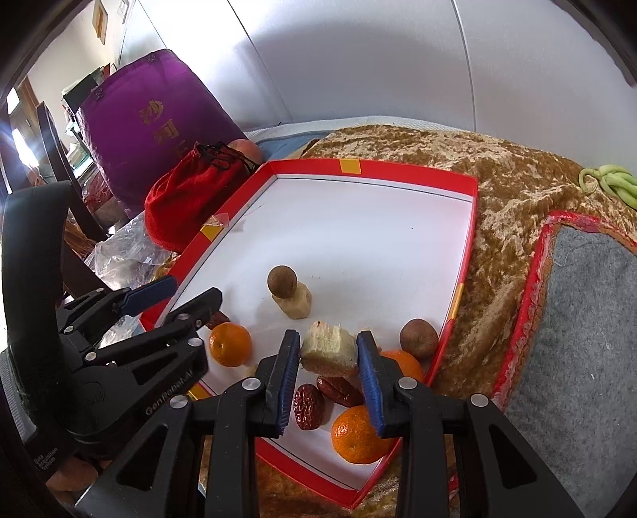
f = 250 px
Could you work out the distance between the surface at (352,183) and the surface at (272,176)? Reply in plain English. Roughly 122 millimetres in a straight line.
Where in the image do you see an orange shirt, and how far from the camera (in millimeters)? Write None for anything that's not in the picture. None
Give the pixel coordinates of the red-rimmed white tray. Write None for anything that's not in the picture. (466,255)
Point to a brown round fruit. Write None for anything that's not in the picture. (282,282)
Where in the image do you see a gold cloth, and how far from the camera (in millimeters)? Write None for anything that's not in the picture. (510,207), 168 millimetres
